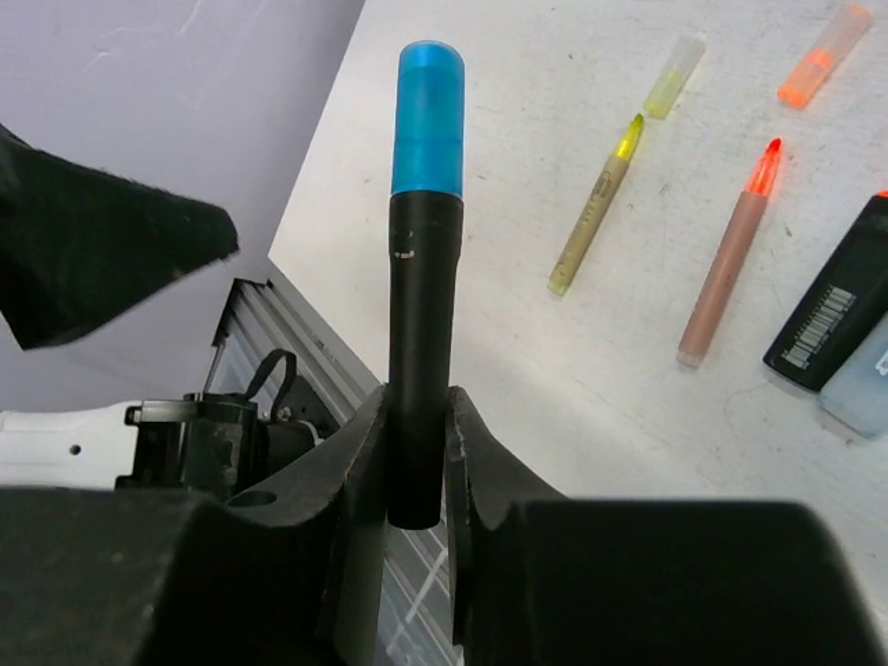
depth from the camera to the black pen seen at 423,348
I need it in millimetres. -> That's 116 mm.
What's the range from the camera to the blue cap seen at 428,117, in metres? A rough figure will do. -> The blue cap seen at 428,117 sits about 0.12 m away.
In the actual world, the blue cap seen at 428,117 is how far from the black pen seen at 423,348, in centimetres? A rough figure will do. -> Just about 5 cm.
